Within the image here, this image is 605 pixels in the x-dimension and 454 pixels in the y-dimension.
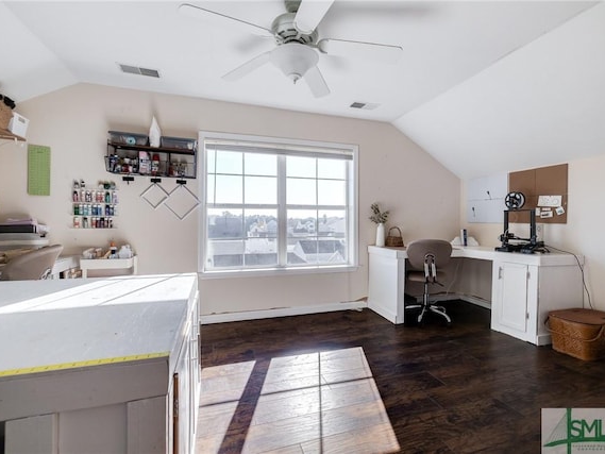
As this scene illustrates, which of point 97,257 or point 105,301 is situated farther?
point 97,257

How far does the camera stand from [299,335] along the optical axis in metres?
3.01

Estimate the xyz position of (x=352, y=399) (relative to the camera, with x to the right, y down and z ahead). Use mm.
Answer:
(328, 1124, 1942)

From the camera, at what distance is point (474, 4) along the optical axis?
183 centimetres

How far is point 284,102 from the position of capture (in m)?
3.41

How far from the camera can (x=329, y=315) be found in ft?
11.9

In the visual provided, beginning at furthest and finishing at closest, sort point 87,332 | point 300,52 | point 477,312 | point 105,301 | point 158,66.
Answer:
point 477,312
point 158,66
point 300,52
point 105,301
point 87,332

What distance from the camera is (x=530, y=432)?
63.0 inches

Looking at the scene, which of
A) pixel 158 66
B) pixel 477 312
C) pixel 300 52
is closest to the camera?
pixel 300 52

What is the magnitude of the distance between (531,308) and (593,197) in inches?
48.8

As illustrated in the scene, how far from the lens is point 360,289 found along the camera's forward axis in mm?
3900

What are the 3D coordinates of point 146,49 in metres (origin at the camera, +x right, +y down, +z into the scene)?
(-1.25, -1.42, 2.43)

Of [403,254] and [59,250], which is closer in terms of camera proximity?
[59,250]

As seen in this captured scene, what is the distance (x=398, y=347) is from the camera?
2730 mm

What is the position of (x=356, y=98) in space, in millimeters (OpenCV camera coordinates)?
(600, -1414, 3272)

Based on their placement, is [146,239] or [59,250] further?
[146,239]

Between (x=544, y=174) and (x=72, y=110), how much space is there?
16.3 feet

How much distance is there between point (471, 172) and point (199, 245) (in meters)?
3.69

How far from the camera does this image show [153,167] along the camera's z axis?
10.2 feet

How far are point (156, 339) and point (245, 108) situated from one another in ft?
10.3

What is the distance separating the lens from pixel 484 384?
208 centimetres

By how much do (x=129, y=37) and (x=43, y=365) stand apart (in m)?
2.46

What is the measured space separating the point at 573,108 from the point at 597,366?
7.03 ft
